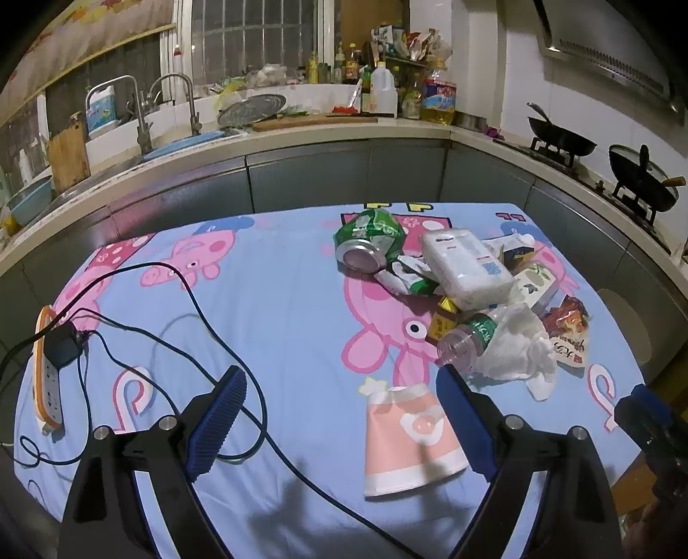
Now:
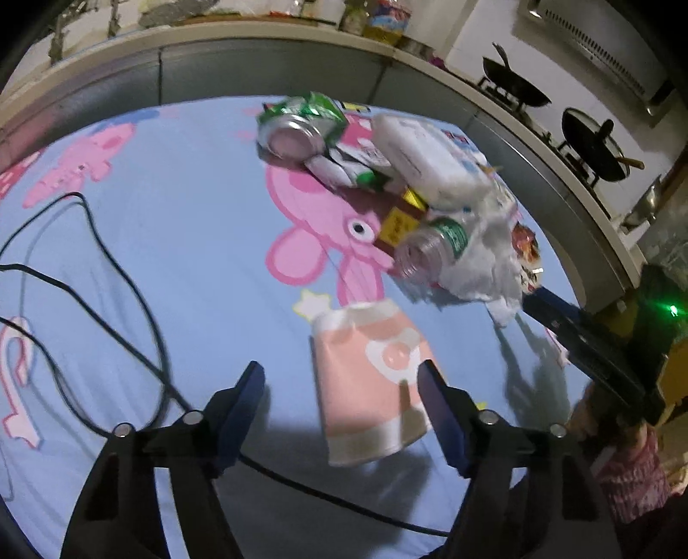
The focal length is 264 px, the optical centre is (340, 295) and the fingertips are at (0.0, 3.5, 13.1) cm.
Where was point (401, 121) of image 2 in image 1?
[438, 237]
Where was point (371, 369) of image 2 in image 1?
[403, 433]
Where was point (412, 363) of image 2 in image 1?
[436, 430]
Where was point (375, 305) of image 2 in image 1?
[408, 388]
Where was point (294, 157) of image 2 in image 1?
[364, 270]
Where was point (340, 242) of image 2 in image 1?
[398, 341]
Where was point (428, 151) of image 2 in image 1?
[456, 263]
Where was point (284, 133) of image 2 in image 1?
[354, 252]
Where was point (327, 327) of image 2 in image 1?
[372, 402]
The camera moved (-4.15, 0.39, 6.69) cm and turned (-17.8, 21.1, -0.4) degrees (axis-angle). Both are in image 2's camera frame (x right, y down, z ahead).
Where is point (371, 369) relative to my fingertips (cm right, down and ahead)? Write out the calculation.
In image 1: (403, 433)
Lens distortion: too large to triangulate
Depth by eye ~ 13.7 cm
Right of the camera ~ 1.7 cm
Down from the camera ~ 4.0 cm
Offset = (right, down, depth) - fingertips = (1.7, 4.0, 13.7) - (0.0, 3.5, 13.1) = (1.7, 0.5, 0.6) cm
Between the fingers? yes
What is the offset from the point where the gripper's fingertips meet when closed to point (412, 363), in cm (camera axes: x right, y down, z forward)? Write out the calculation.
In image 1: (436, 430)
Lens distortion: too large to triangulate
Depth by eye ~ 14.9 cm
Right of the camera ~ 4.3 cm
Down from the camera ~ 4.0 cm
Offset = (right, down, depth) - fingertips = (4.3, 4.0, 14.9) - (0.0, 3.5, 13.1) = (4.3, 0.5, 1.8) cm
Between the fingers? no
